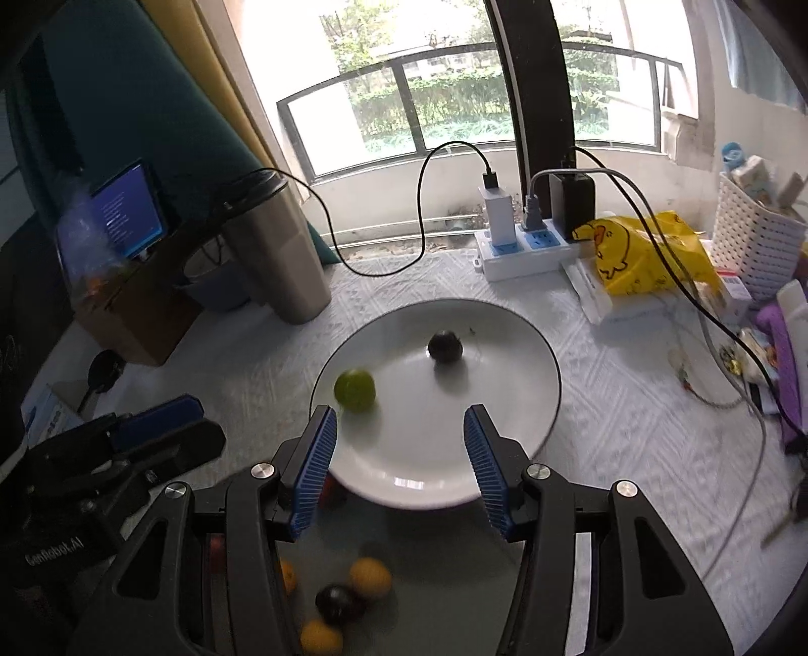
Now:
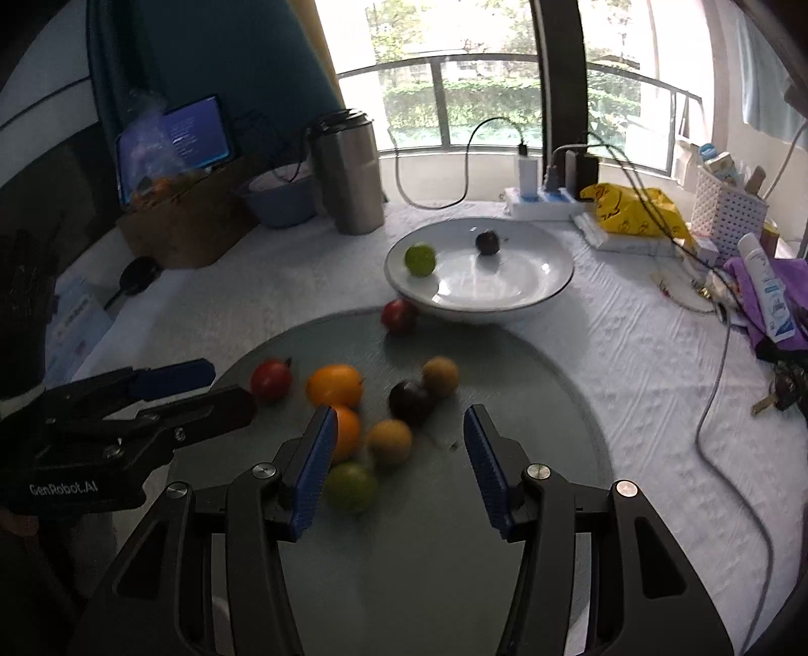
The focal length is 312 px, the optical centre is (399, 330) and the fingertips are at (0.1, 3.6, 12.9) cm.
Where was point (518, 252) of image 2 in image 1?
[488, 355]
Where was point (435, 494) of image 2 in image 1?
out of view
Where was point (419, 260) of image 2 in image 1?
[350, 396]
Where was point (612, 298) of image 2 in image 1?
[613, 416]
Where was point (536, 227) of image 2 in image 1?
[512, 310]
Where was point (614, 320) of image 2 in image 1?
[613, 456]
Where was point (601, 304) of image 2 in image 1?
[598, 430]
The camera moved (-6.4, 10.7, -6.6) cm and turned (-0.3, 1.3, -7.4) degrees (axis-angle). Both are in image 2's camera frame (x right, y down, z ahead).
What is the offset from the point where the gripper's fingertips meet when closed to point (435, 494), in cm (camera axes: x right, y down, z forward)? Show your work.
Same point in image 1: out of view, so can't triangulate
Estimated depth ~ 15.6 cm
Right of the camera ~ 2.0 cm
Down from the camera ~ 9.2 cm
Offset = (right, down, depth) - fingertips = (2.0, 9.2, 15.6) - (0.1, 3.6, 12.9) = (1.9, 5.6, 2.7) cm
If I closed now, would that point be between the fingertips? no
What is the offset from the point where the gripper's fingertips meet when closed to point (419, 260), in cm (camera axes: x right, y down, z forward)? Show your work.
Same point in image 1: (350, 396)
Lens distortion: small
Without the rotation = (350, 396) rotated by (0.3, -1.3, 7.4) degrees = (335, 387)
Parallax in y = 387 - 260 = 127 px
Pixels from centre = 387 - 330 = 57 px
Depth = (focal length * move down - pixels from centre * move ahead) / parallax = (312 * 10.7 - 57 * (-6.6)) / 127 = (3338.4 - (-376.2)) / 127 = 3714.6 / 127 = 29.2 cm
Right of the camera = (x - centre x) * depth / focal length = (419 - 399) * 29.2 / 312 = 1.9 cm
Down from the camera = (y - centre y) * depth / focal length = (260 - 330) * 29.2 / 312 = -6.6 cm
Offset = (right, down, depth) - fingertips = (1.9, -6.6, 29.2) - (0.1, 3.6, 12.9) = (1.8, -10.2, 16.3) cm
If I closed now, would that point be between the fingertips? no
